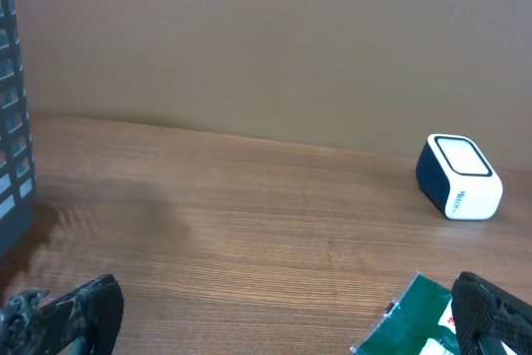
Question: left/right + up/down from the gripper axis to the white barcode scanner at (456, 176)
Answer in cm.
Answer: Shift 23.6 centimetres to the right and 12.2 centimetres down.

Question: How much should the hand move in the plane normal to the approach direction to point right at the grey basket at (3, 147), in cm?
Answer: In the tool frame, pointing the fingers straight at the grey basket at (3, 147) calls for a shift of 24.5 centimetres to the left and 2.4 centimetres down.

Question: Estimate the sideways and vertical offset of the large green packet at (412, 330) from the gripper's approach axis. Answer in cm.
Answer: In gripper coordinates, pointing the fingers straight at the large green packet at (412, 330) calls for a shift of 11.2 centimetres to the right and 17.9 centimetres down.

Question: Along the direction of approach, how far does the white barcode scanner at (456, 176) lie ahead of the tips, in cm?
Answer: 33.4 centimetres or so.

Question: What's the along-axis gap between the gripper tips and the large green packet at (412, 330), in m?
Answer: About 0.128 metres, forward only.

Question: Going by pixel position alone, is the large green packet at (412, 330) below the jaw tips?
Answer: Yes.

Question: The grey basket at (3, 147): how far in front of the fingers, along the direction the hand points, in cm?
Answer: The grey basket at (3, 147): 18.4 centimetres.

